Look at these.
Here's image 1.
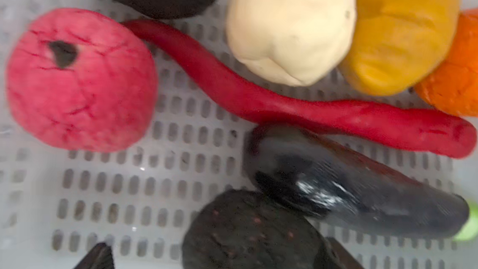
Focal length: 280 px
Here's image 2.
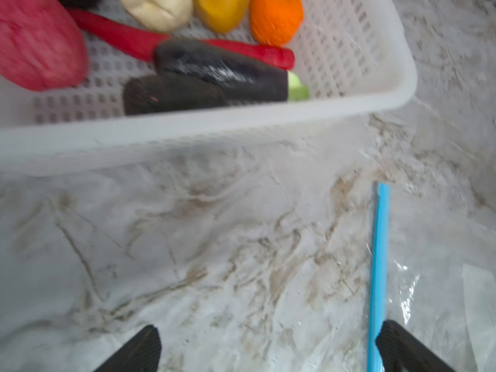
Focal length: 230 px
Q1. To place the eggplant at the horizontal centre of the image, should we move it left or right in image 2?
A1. right

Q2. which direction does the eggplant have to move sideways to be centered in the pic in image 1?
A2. left

